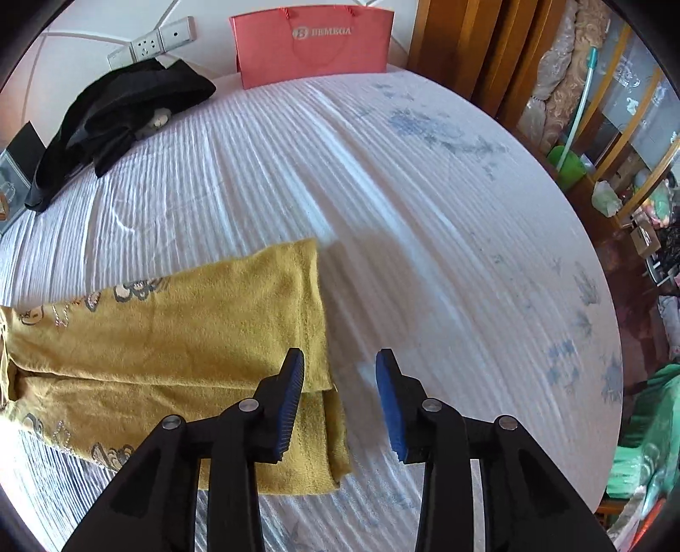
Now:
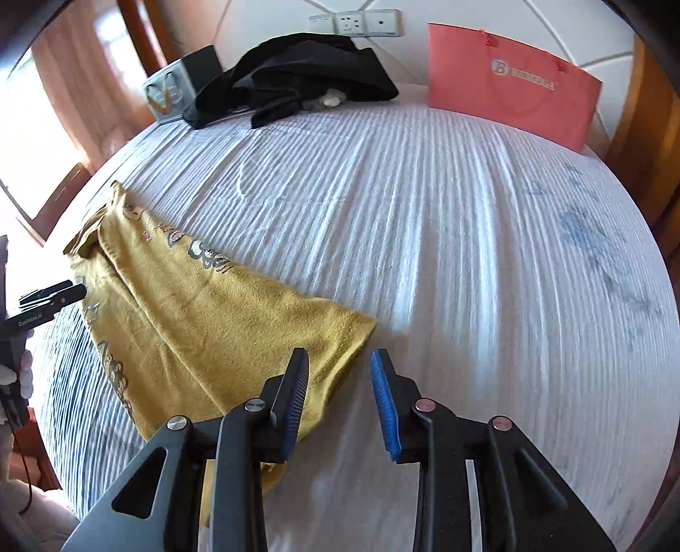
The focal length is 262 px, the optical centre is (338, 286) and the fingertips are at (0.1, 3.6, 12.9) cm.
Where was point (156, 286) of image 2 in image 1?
[103, 351]
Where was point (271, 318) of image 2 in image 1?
[234, 290]
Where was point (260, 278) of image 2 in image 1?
[202, 268]
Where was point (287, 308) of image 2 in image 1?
[242, 272]
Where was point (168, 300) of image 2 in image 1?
[126, 352]
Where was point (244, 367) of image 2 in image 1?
[238, 341]
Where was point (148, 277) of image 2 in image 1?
[89, 351]
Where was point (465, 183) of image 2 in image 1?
[307, 130]
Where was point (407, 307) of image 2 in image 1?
[323, 223]
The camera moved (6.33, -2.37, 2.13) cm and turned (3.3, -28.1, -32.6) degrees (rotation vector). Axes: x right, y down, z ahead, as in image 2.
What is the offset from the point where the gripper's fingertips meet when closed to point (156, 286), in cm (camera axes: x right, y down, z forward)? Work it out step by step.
Same point in image 1: (103, 351)
Lens distortion: too large to triangulate
Depth by eye ≈ 20.1 cm
Right of the camera ≈ -17.0 cm
Down from the camera ≈ 0.0 cm
Offset = (right, down, depth) − fingertips = (-17.0, 0.0, 20.1) − (0.1, 3.6, 12.9) = (-17.1, -3.6, 7.2) cm
Would closing now pinch that exact spot? no
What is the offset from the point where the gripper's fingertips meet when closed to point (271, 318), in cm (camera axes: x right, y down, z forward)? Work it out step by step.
Same point in image 1: (234, 290)
Lens distortion: small
Corrected for the turn = (234, 290) rotated by (-3.3, 28.1, 32.6) degrees = (370, 286)
Parallax in x = 370 − 271 = 99 px
Pixels from centre = 370 − 338 = 32 px
Depth = (focal length × move right − pixels from centre × move ahead) / parallax = (262 × 6.33 − 32 × 2.13) / 99 = (1658.46 − 68.16) / 99 = 1590.3 / 99 = 16.1 cm
Right of the camera = (x − centre x) × depth / focal length = (271 − 338) × 16.1 / 262 = -4.1 cm
Down from the camera = (y − centre y) × depth / focal length = (318 − 286) × 16.1 / 262 = 2.0 cm
Offset = (right, down, depth) − fingertips = (-4.1, 2.0, 16.1) − (0.1, 3.6, 12.9) = (-4.2, -1.6, 3.2) cm
Would closing now pinch that exact spot? no
